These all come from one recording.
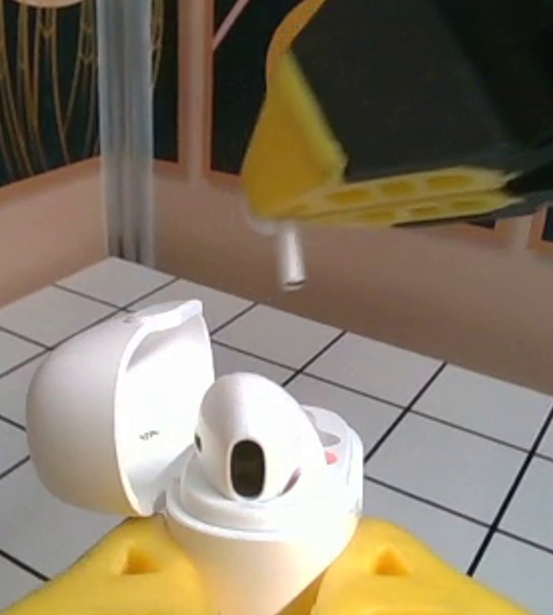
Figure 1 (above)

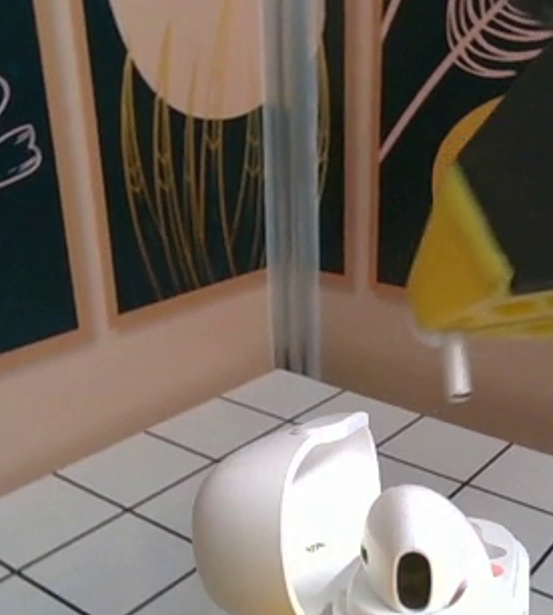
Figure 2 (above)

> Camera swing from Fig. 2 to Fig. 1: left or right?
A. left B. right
B.
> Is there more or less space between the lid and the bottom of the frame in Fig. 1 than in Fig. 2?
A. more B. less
A.
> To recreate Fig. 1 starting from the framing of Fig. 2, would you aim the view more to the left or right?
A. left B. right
B.
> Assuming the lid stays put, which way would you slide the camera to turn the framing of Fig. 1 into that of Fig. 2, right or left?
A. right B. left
B.
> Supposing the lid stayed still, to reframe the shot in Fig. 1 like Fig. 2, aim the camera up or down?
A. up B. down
A.
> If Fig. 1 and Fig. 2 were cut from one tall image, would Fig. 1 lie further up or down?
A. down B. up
A.
